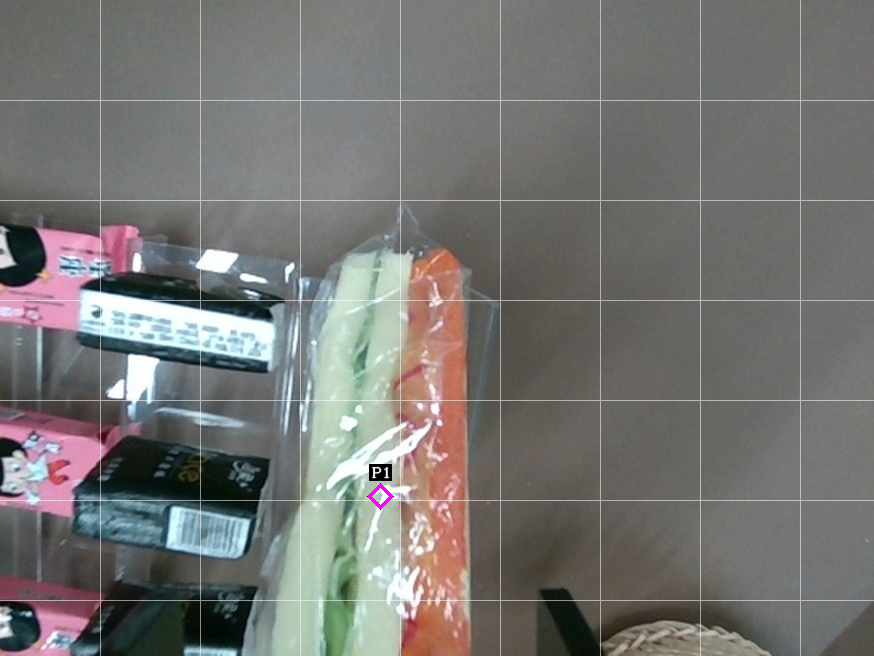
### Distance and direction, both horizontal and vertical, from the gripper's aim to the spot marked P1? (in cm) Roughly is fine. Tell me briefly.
Move 0 centimetres right and 2 centimetres up.

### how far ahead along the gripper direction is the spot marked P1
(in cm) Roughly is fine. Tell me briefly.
Around 2 centimetres to go.

